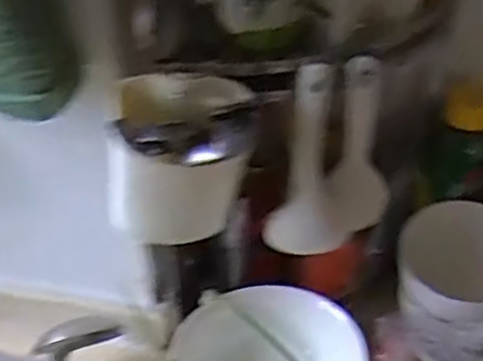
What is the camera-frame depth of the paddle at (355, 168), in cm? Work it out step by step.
Opposite edges: (351, 59), (361, 230)
Real span parallel to the image plane ≈ 14.6 cm
Span in the image = √((361 - 351)² + (230 - 59)²) = 171 px
Focal length ≈ 700 px
Depth = focal length × real span / span in the image = 700 × 14.6 / 171 = 59.8 cm
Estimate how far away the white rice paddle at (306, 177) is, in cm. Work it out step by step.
Opposite edges: (302, 65), (321, 254)
Real span parallel to the image plane ≈ 15.7 cm
Span in the image = √((321 - 302)² + (254 - 65)²) = 190 px
Depth = focal length × real span / span in the image = 700 × 15.7 / 190 = 57.8 cm
